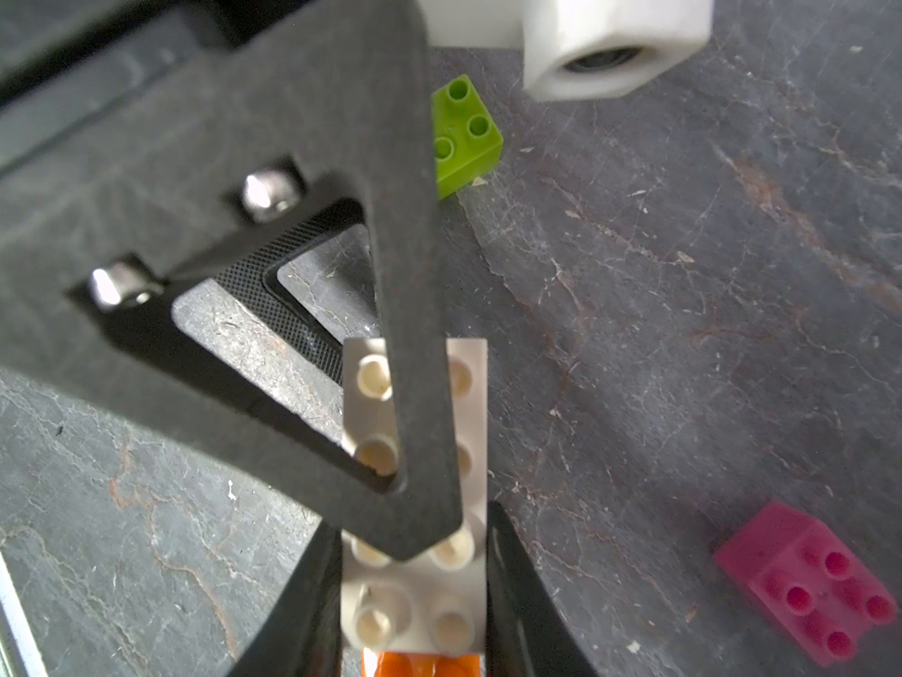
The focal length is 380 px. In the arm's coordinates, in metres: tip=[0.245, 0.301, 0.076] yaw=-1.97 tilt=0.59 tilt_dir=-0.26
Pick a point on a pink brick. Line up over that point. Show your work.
Pink brick: at (809, 585)
Spot straight below the gripper: (406, 543)
Error right in the picture: about 0.131 m
Error up in the picture: about -0.025 m
Picture right, in the arm's axes = (cos(yaw), sin(yaw)) = (cos(-1.97), sin(-1.97)) = (-0.389, -0.921)
Picture up, in the arm's axes = (-sin(yaw), cos(yaw)) = (0.921, -0.389)
Move = error right * picture right + error up * picture up = 0.131 * (-0.389, -0.921) + (-0.025) * (0.921, -0.389) = (-0.074, -0.111) m
Target = tip + move = (0.245, 0.301) + (-0.074, -0.111) = (0.171, 0.190) m
Length of the move = sqrt((-0.074)^2 + (-0.111)^2) = 0.133 m
Lined up before moving (within 0.02 m)? 0.133 >= 0.02, so no
